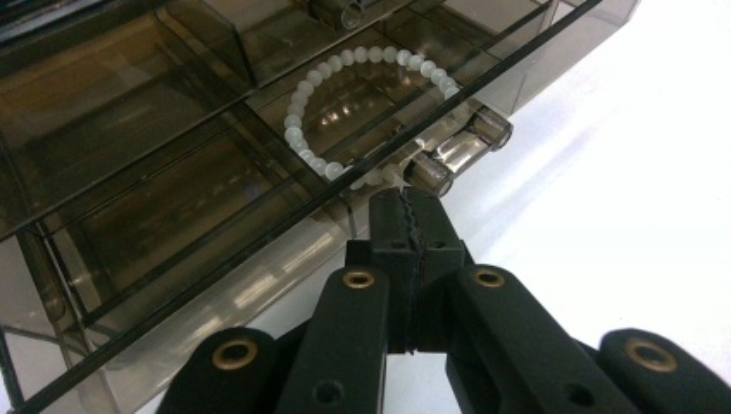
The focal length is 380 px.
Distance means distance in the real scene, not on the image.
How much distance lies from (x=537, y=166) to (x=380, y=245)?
0.121 m

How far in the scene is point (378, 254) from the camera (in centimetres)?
7.4

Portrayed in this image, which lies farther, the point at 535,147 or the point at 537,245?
the point at 535,147

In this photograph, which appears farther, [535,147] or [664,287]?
[535,147]

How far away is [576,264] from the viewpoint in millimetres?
143

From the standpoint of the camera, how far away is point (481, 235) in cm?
15.1

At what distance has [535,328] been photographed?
0.192 ft

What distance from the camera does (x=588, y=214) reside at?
0.504ft

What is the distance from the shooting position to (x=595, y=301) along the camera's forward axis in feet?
0.445

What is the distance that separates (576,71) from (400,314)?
0.186 metres

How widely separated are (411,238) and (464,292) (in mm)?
16

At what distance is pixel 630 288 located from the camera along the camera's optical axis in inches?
5.41

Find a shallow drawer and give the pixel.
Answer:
(259, 214)

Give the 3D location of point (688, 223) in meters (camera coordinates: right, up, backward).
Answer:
(0.130, -0.006, -0.149)

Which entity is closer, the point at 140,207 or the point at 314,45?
the point at 314,45

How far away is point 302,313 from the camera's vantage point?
13.1cm

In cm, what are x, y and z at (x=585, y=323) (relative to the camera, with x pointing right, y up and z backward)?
(7.8, -4.1, -13.2)
